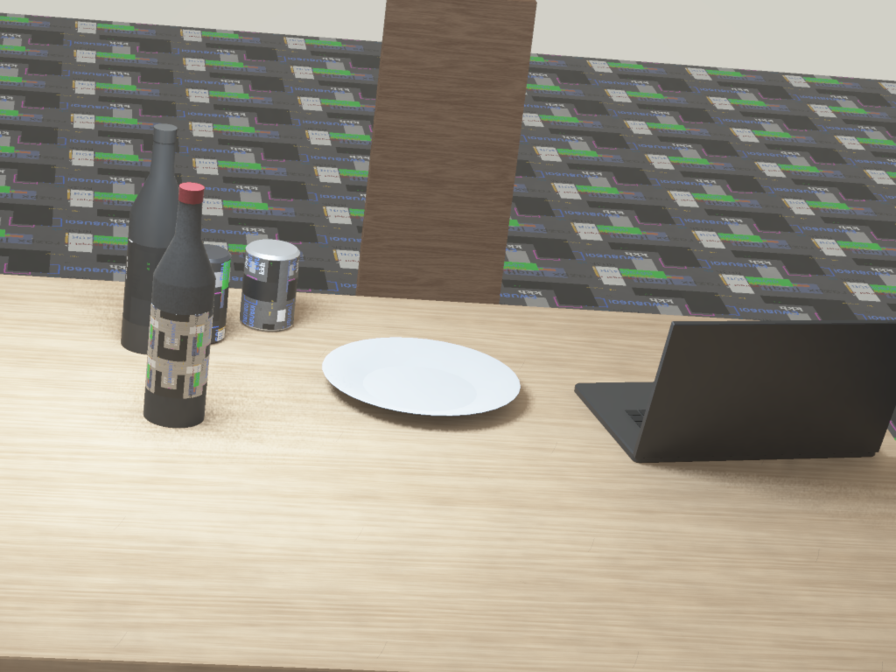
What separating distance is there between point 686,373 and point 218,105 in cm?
419.0

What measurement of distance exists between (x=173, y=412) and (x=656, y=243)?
3452mm

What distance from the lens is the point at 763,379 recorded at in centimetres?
318.7

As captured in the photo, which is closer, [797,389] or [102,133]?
[797,389]

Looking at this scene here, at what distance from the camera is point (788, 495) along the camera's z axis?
3180 mm

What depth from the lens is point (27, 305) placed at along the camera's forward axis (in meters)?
3.49

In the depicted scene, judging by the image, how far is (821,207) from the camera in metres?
6.91

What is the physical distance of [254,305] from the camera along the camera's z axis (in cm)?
348.1

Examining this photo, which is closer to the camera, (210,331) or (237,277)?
(210,331)

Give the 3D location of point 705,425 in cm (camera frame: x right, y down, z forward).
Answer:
(32.2, 11.2, 321.1)

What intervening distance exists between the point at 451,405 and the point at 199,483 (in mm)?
425

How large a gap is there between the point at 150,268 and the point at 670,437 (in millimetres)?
706

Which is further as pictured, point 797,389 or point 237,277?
point 237,277

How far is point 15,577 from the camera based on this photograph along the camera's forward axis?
2753mm

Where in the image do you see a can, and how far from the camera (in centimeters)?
[269,285], 346.6 centimeters

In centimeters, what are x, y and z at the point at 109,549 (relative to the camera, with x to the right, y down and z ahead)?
(-37.3, 23.5, 284.1)

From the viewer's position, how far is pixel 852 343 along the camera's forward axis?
10.460ft

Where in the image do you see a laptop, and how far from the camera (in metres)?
(757,393), 3.199 metres

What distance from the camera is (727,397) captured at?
10.467ft
